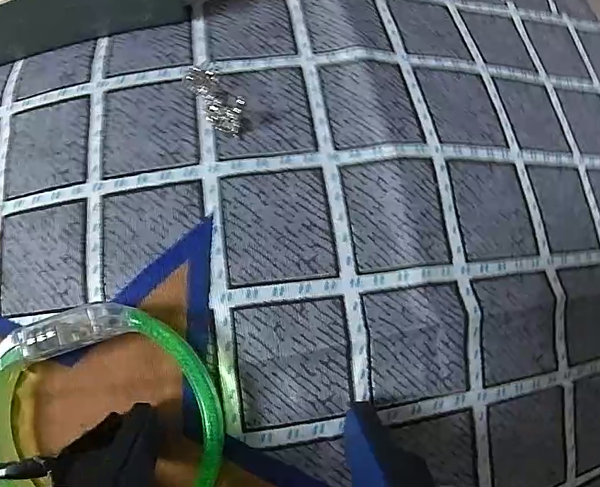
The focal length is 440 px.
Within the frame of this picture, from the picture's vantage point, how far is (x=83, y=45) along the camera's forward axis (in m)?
0.15

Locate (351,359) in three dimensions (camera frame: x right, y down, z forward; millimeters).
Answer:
(16, 34, 125)

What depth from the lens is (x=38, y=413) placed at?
109mm

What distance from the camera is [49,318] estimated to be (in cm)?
11.4

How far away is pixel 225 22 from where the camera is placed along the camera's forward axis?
0.16m

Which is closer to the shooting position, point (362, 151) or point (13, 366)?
point (13, 366)

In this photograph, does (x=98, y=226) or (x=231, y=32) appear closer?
(x=98, y=226)

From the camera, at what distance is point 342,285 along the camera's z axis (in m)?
0.13

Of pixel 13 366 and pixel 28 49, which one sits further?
pixel 28 49

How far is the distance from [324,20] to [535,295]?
0.432ft

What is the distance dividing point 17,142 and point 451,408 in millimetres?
177

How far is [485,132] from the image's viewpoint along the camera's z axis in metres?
0.16

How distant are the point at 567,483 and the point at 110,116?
0.694 ft

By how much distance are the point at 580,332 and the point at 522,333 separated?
3.0 cm

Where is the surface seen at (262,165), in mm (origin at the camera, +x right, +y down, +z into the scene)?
(-12, -26, 140)

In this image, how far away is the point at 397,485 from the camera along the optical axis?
7.7 cm

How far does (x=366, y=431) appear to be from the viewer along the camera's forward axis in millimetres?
97

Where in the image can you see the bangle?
(205,388)
